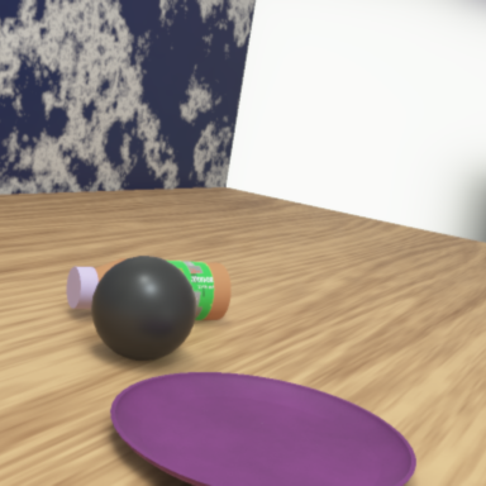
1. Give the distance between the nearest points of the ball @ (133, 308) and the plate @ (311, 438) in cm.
~2.9 cm
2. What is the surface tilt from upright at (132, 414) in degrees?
~63°
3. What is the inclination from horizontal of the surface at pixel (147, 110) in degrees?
~90°
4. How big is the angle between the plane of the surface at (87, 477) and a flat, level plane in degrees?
~0°
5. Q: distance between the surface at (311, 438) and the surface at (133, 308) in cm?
~13.3 cm
